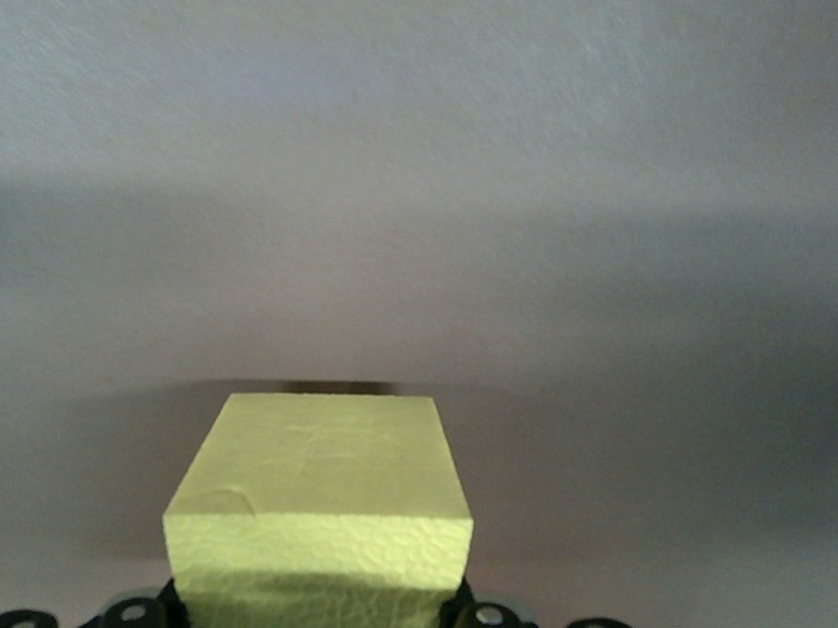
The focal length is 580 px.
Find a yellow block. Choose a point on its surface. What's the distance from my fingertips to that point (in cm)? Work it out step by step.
Where the fingertips would meet: at (326, 579), depth: about 16.4 cm
Yellow block: at (320, 522), depth: about 11.1 cm
Ahead = object depth - fingertip depth = 11.1 - 16.4 = -5.3 cm
Right of the fingertips: about 0.2 cm
Down from the fingertips: about -3.1 cm
Distance = sqrt(ahead^2 + right^2 + down^2) = sqrt((-5.3)^2 + 0.2^2 + (-3.1)^2) = 6.1 cm
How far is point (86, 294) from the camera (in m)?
0.18
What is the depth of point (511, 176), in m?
0.17
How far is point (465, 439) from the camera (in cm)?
20.0
